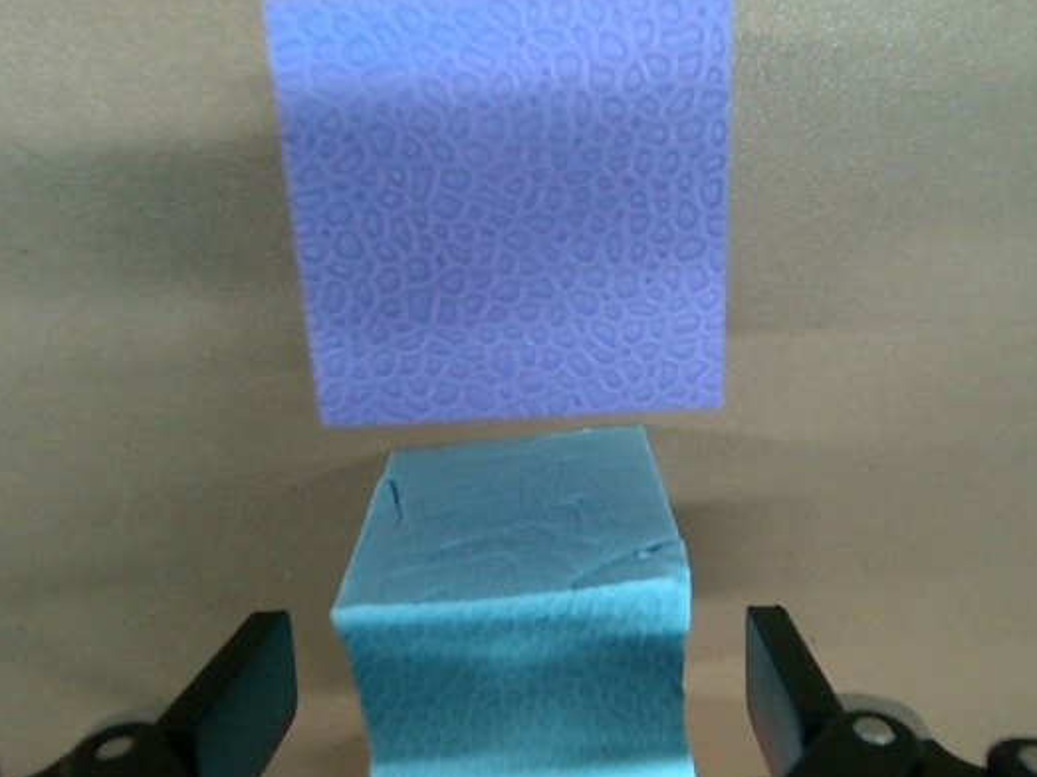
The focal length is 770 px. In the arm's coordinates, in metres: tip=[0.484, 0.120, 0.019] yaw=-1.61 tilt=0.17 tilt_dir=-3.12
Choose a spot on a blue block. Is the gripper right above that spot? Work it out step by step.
Blue block: pixel (512, 613)
Where the gripper would land: (521, 627)
Gap right in the image: about 0.001 m
Gap up in the image: about 0.028 m
Image right, in the arm's axes = (cos(yaw), sin(yaw)) = (cos(-1.61), sin(-1.61)) = (-0.039, -0.999)
Image up, in the arm's axes = (-sin(yaw), cos(yaw)) = (0.999, -0.039)
Move = gap right * image right + gap up * image up = 0.001 * (-0.039, -0.999) + 0.028 * (0.999, -0.039) = (0.028, -0.002) m
New position = tip + move = (0.484, 0.120) + (0.028, -0.002) = (0.512, 0.118) m
Length of the move = sqrt(0.028^2 + (-0.002)^2) = 0.028 m
Lined up (within 0.02 m)? 0.028 >= 0.02, so no
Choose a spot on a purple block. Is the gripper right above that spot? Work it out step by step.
Purple block: pixel (508, 151)
Where the gripper would land: (521, 627)
Gap right in the image: about -0.001 m
Gap up in the image: about 0.097 m
Image right, in the arm's axes = (cos(yaw), sin(yaw)) = (cos(-1.61), sin(-1.61)) = (-0.039, -0.999)
Image up, in the arm's axes = (-sin(yaw), cos(yaw)) = (0.999, -0.039)
Move = gap right * image right + gap up * image up = -0.001 * (-0.039, -0.999) + 0.097 * (0.999, -0.039) = (0.097, -0.003) m
New position = tip + move = (0.484, 0.120) + (0.097, -0.003) = (0.581, 0.117) m
Length of the move = sqrt(0.097^2 + (-0.003)^2) = 0.097 m
Lined up (within 0.02 m)? 0.097 >= 0.02, so no
